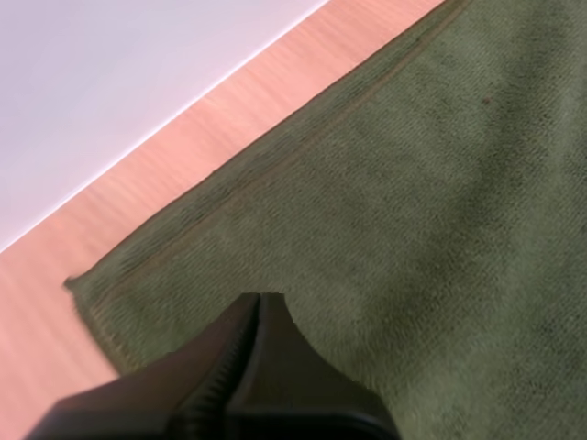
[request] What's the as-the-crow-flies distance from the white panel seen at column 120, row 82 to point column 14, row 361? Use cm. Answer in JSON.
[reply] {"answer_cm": 14.7}
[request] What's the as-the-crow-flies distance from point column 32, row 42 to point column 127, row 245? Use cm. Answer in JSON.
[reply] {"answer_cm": 13.4}
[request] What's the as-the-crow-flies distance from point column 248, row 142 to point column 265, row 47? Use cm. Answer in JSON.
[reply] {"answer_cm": 6.1}
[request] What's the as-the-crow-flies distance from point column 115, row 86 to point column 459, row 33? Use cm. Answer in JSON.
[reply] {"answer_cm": 20.1}
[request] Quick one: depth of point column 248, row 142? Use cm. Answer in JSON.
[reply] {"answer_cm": 18.9}
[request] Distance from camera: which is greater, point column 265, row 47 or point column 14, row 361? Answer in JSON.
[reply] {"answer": "point column 265, row 47"}
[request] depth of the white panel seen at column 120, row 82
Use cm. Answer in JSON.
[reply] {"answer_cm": 19.5}
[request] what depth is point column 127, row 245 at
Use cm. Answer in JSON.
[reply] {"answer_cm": 17.3}
